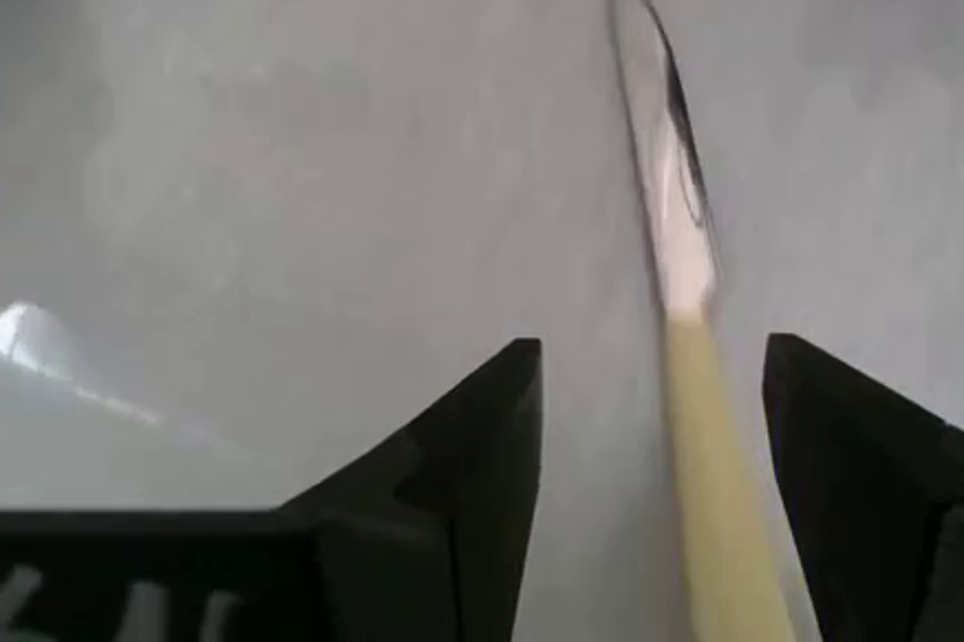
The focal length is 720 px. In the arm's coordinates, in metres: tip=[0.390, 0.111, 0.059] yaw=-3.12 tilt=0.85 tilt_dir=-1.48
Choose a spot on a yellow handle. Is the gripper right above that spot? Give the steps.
Yellow handle: at (718, 477)
Going straight down, the gripper lands at: (645, 453)
Offset right in the image: about 0.016 m
Offset up in the image: about -0.005 m
Image right, in the arm's axes = (cos(yaw), sin(yaw)) = (cos(-3.12), sin(-3.12)) = (-1.000, -0.022)
Image up, in the arm's axes = (-sin(yaw), cos(yaw)) = (0.022, -1.000)
Move = offset right * image right + offset up * image up = 0.016 * (-1.000, -0.022) + (-0.005) * (0.022, -1.000) = (-0.016, 0.005) m
Goal = tip + move = (0.390, 0.111) + (-0.016, 0.005) = (0.374, 0.116) m
Distance to move = sqrt((-0.016)^2 + 0.005^2) = 0.017 m
Lined up (within 0.02 m)? 0.017 < 0.02, so yes
